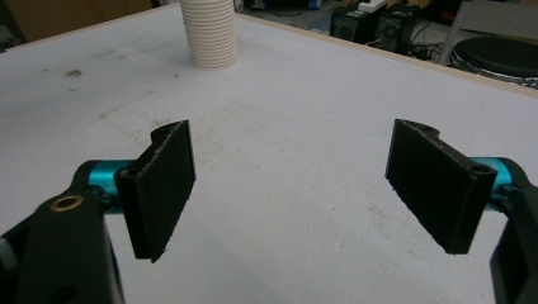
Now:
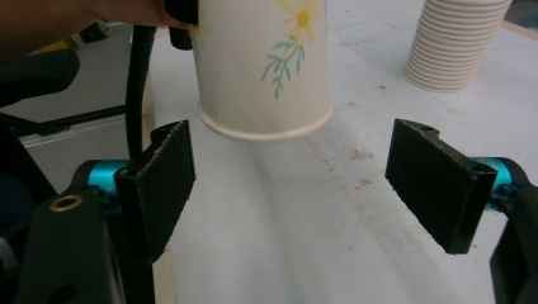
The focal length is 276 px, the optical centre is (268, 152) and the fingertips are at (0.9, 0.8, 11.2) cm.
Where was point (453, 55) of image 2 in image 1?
[216, 40]
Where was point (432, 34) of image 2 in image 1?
[195, 29]
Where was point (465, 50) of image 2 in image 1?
[221, 35]
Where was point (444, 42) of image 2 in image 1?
[206, 32]
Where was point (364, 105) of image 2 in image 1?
[162, 90]
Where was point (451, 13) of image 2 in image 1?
[199, 11]
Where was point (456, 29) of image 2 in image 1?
[209, 22]
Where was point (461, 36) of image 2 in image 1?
[215, 25]
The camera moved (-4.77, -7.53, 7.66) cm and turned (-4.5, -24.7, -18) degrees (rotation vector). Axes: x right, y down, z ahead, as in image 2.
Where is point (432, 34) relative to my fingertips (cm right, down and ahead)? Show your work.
Match in image 1: (195, 29)
Lens distortion: small
Corrected for the turn = (195, 29) rotated by (4.5, 24.7, 18) degrees = (361, 2)
Parallax in x = 361 - 432 = -71 px
Pixels from centre = 361 - 268 = 93 px
Depth = (focal length · move right - pixels from centre · move ahead) / parallax = (276 · (-4.77) - 93 · 7.66) / (-71) = (-1316.52 - 712.38) / (-71) = -2028.9 / (-71) = 28.6 cm
Right of the camera ≈ 17.2 cm
Down from the camera ≈ -12.4 cm
Offset = (right, down, depth) - fingertips = (17.2, -12.4, 28.6) - (0.9, 0.8, 11.2) = (16.3, -13.2, 17.4) cm
Between the fingers? no
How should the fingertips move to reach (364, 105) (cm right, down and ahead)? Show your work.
Match in image 1: (162, 90)
Lens distortion: small
Corrected for the turn = (162, 90) rotated by (4.5, 24.7, 18) degrees = (310, 60)
Parallax in x = 310 - 364 = -54 px
Pixels from centre = 310 - 268 = 42 px
Depth = (focal length · move right - pixels from centre · move ahead) / parallax = (276 · (-4.77) - 42 · 7.66) / (-54) = (-1316.52 - 321.72) / (-54) = -1638.24 / (-54) = 30.3 cm
Right of the camera = (x - centre x) · depth / focal length = (364 - 268) · 30.3 / 276 = 10.5 cm
Down from the camera = (y - centre y) · depth / focal length = (105 - 152) · 30.3 / 276 = -5.2 cm
Offset = (right, down, depth) - fingertips = (10.5, -5.2, 30.3) - (0.9, 0.8, 11.2) = (9.6, -6.0, 19.1) cm
Between the fingers? no
